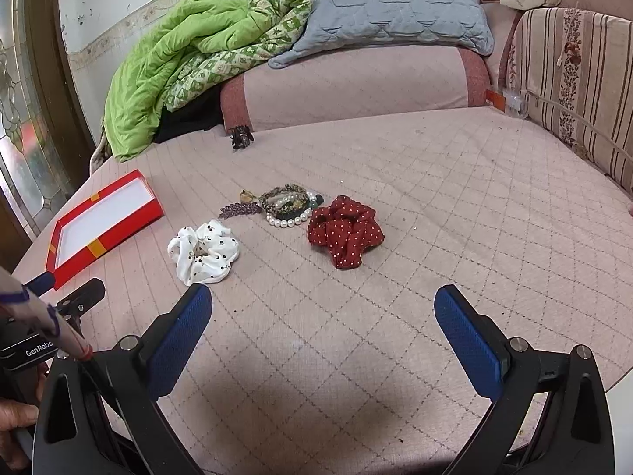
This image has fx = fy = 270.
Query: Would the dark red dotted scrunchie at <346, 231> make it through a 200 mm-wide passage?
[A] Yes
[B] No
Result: [A]
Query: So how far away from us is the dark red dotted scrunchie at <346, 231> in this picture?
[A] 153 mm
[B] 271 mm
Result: [B]
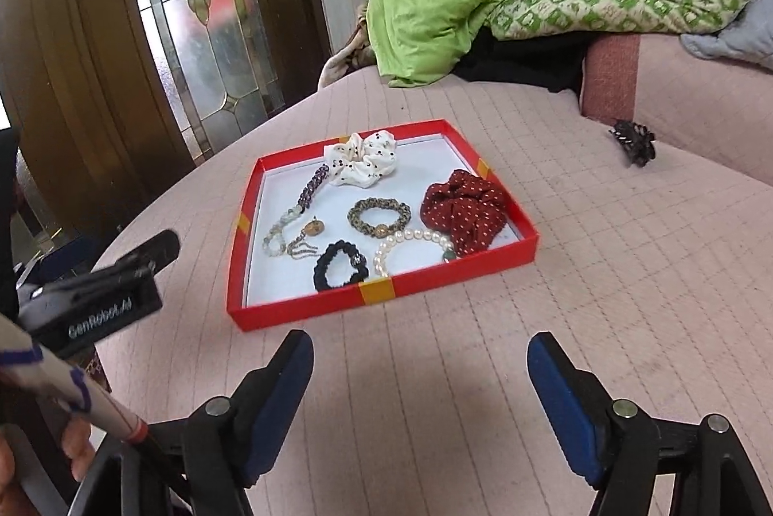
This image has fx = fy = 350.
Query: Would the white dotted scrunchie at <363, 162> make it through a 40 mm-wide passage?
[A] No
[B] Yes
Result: [A]
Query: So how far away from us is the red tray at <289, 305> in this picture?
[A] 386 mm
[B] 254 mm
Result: [B]
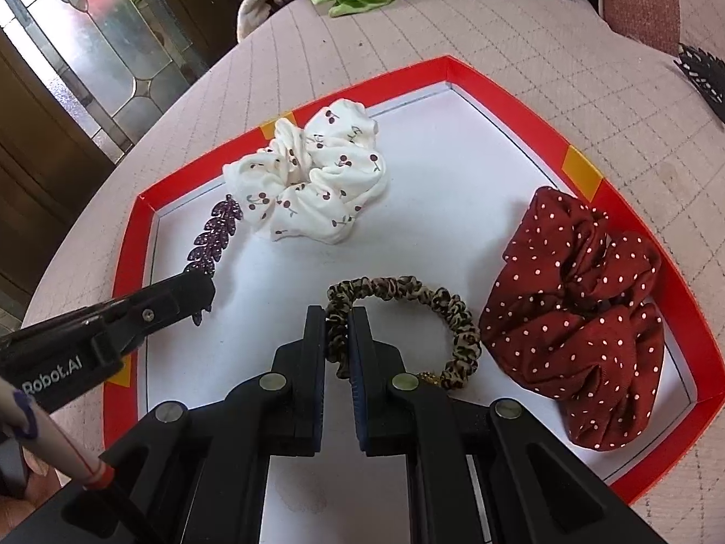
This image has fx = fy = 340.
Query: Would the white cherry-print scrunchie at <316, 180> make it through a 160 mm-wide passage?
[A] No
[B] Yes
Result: [B]
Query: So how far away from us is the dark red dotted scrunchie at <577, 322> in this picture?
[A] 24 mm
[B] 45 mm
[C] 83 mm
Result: [C]
